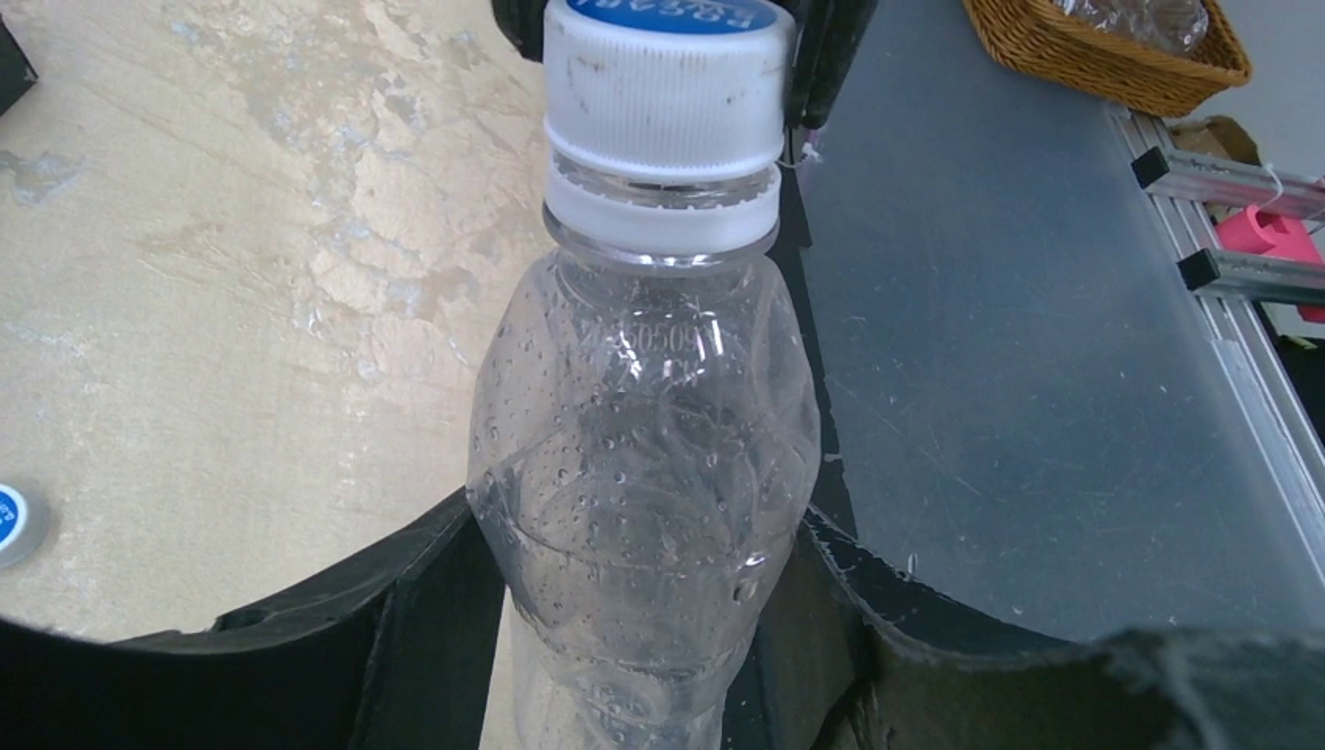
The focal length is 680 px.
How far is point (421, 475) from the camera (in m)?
0.315
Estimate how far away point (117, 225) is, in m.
0.311
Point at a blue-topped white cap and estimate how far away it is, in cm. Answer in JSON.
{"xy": [664, 69], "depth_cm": 7.0}
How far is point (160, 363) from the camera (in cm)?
29.5
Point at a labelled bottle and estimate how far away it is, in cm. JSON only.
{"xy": [646, 422], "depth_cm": 8.9}
